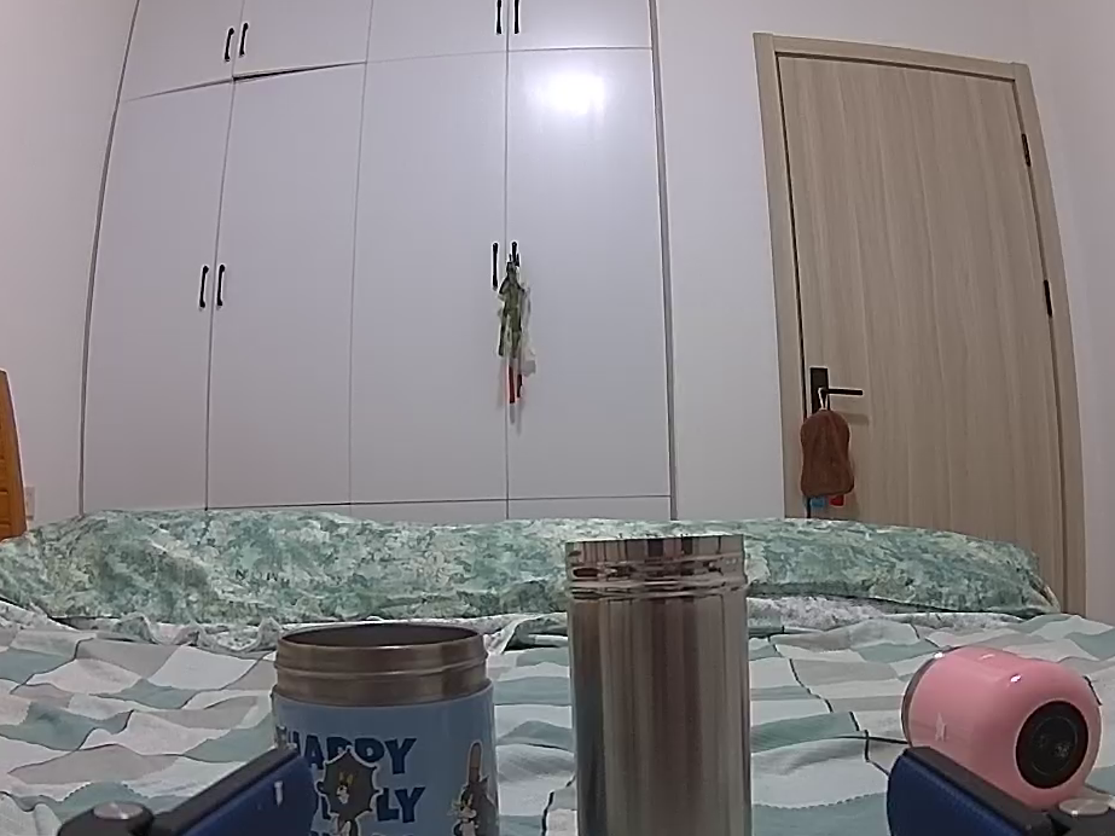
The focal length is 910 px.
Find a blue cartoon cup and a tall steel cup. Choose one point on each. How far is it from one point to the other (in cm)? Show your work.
Blue cartoon cup: at (387, 791), depth ≈ 27.6 cm
Tall steel cup: at (662, 749), depth ≈ 28.6 cm
Gap across the image ≈ 8.9 cm
Depth gap = 28.6 - 27.6 = 1.0 cm
Straight-line distance = √(gap across the image² + depth gap²) = √(8.9² + 1.0²) = 9.0 cm
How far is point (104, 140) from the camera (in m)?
2.288
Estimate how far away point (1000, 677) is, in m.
0.419
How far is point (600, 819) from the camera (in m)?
0.290
